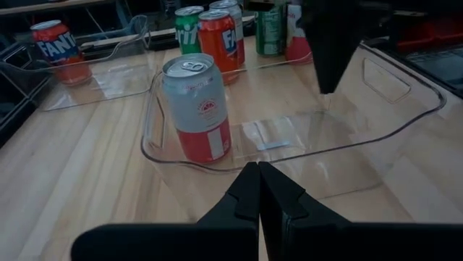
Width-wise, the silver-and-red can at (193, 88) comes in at 6.1 cm.
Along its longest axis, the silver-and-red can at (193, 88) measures 12.7 cm.
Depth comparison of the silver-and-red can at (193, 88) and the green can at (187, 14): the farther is the green can.
